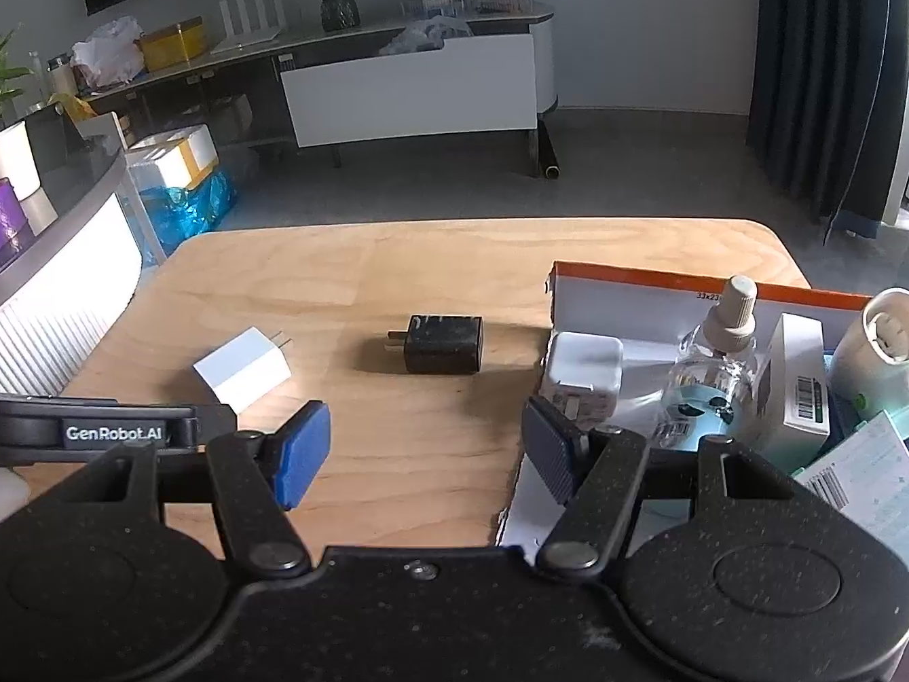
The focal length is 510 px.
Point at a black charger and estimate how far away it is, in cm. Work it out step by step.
Pixel: (437, 343)
Endpoints: (435, 315), (435, 373)
Span in pixels = 373 - 315 = 58 px
True span ≈ 3.6 cm
Distance from the camera = focal length × true span / span in pixels = 510 × 3.6 / 58 = 31.7 cm
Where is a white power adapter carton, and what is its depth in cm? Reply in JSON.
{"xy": [787, 426], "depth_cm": 16.7}
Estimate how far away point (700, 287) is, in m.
0.27
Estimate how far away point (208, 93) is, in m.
1.38
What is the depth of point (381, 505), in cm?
23.7
